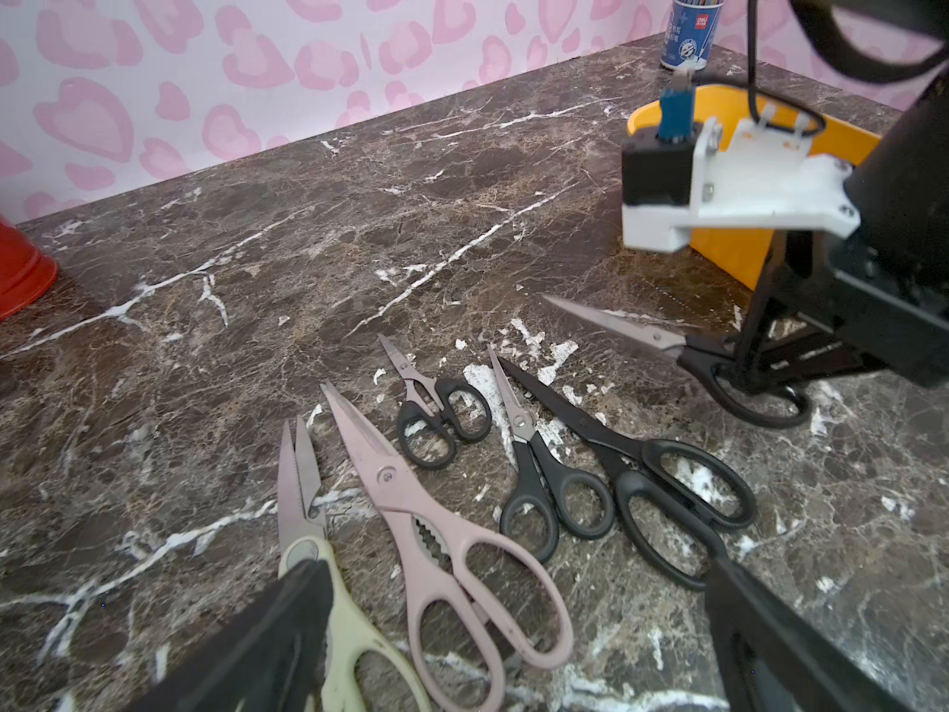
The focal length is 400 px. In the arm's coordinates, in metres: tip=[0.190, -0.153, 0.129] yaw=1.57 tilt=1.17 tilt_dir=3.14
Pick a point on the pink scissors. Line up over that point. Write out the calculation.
Pink scissors: pixel (404, 502)
Spot straight below the gripper: (514, 641)
Gap right in the picture ≈ -0.061 m
Gap up in the picture ≈ 0.060 m
Picture right, in the arm's axes = (cos(yaw), sin(yaw)) = (cos(1.57), sin(1.57)) = (0.001, 1.000)
Picture up, in the arm's axes = (-sin(yaw), cos(yaw)) = (-1.000, 0.001)
Move = gap right × picture right + gap up × picture up = -0.061 × (0.001, 1.000) + 0.060 × (-1.000, 0.001) = (-0.060, -0.061) m
Goal = tip + move = (0.190, -0.153) + (-0.060, -0.061) = (0.130, -0.214) m
Length of the move = √((-0.060)² + (-0.061)²) = 0.086 m
Lined up before moving (within 0.02 m)? 0.086 ≥ 0.02, so no
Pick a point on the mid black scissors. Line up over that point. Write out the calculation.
Mid black scissors: pixel (645, 480)
Spot straight below the gripper: (514, 641)
Gap right in the picture ≈ 0.073 m
Gap up in the picture ≈ 0.071 m
Picture right, in the arm's axes = (cos(yaw), sin(yaw)) = (cos(1.57), sin(1.57)) = (0.001, 1.000)
Picture up, in the arm's axes = (-sin(yaw), cos(yaw)) = (-1.000, 0.001)
Move = gap right × picture right + gap up × picture up = 0.073 × (0.001, 1.000) + 0.071 × (-1.000, 0.001) = (-0.071, 0.073) m
Goal = tip + move = (0.190, -0.153) + (-0.071, 0.073) = (0.119, -0.080) m
Length of the move = √((-0.071)² + 0.073²) = 0.102 m
Lined up before moving (within 0.02 m)? 0.102 ≥ 0.02, so no
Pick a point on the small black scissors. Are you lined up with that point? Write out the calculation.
Small black scissors: pixel (538, 466)
Spot straight below the gripper: (514, 641)
Gap right in the picture ≈ 0.013 m
Gap up in the picture ≈ 0.082 m
Picture right, in the arm's axes = (cos(yaw), sin(yaw)) = (cos(1.57), sin(1.57)) = (0.001, 1.000)
Picture up, in the arm's axes = (-sin(yaw), cos(yaw)) = (-1.000, 0.001)
Move = gap right × picture right + gap up × picture up = 0.013 × (0.001, 1.000) + 0.082 × (-1.000, 0.001) = (-0.082, 0.013) m
Goal = tip + move = (0.190, -0.153) + (-0.082, 0.013) = (0.108, -0.140) m
Length of the move = √((-0.082)² + 0.013²) = 0.083 m
Lined up (within 0.02 m)? 0.083 ≥ 0.02, so no
